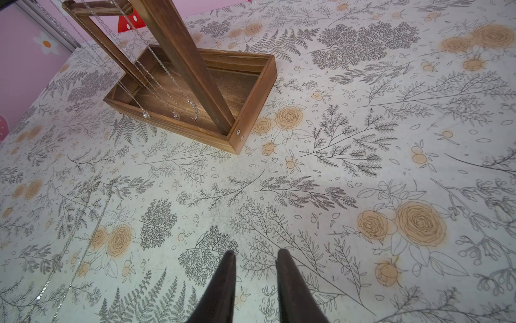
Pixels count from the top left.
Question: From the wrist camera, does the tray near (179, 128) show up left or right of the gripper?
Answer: left

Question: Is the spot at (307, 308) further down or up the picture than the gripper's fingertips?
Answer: Down

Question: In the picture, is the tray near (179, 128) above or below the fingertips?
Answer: Above

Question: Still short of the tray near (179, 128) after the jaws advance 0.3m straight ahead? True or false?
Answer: False

